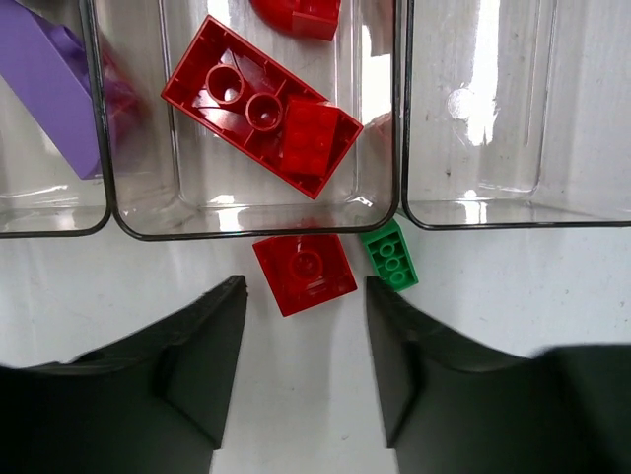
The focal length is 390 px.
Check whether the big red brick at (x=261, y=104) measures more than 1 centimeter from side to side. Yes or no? Yes.
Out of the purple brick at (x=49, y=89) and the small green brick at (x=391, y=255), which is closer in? The purple brick.
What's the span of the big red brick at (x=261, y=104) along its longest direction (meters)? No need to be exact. Approximately 0.06 meters.
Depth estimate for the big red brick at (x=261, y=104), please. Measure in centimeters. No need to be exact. Approximately 14 centimeters.
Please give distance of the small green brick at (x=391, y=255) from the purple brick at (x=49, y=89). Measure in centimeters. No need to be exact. Approximately 13 centimeters.
